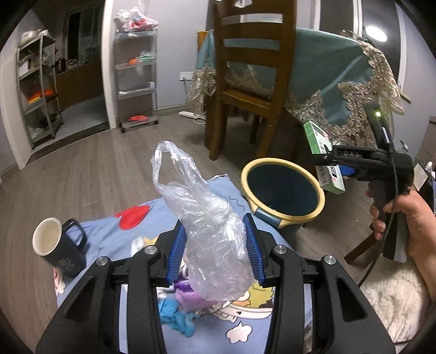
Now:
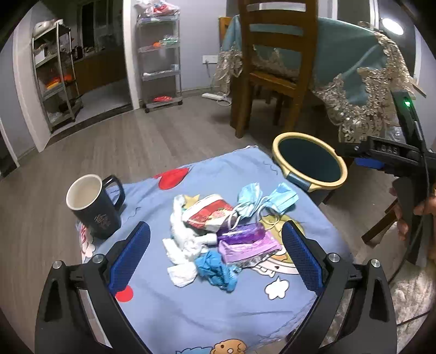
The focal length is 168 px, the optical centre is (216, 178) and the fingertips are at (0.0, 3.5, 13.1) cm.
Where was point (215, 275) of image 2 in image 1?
[172, 322]
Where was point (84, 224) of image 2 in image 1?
[52, 265]
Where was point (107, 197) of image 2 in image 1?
[68, 240]
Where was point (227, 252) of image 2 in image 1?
[184, 300]
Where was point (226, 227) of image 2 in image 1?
[182, 276]
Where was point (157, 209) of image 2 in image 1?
[119, 250]
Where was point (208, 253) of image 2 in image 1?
[164, 301]
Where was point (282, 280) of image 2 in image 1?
[245, 325]
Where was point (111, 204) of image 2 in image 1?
[74, 246]
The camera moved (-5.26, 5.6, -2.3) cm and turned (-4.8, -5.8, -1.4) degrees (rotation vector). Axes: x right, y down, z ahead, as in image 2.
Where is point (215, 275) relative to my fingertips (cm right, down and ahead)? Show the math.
Same point in image 1: (172, 322)
Lens distortion: too large to triangulate
Depth by eye ~ 23.3 cm
Right of the camera ~ -0.1 cm
Down from the camera ~ 15.4 cm
Offset = (right, down, depth) - fingertips = (-0.1, 15.4, 23.3) - (0.0, 3.5, 13.1) = (-0.1, 11.9, 10.2) cm
Would the fingertips close on that exact spot? no
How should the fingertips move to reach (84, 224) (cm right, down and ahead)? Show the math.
Same point in image 1: (52, 265)
Lens distortion: too large to triangulate
Depth by eye ~ 22.7 cm
Right of the camera ~ -23.9 cm
Down from the camera ~ 8.5 cm
Offset = (right, down, depth) - fingertips = (-23.9, 8.5, 22.7) - (0.0, 3.5, 13.1) = (-23.9, 5.0, 9.6) cm
Would the fingertips close on that exact spot? no
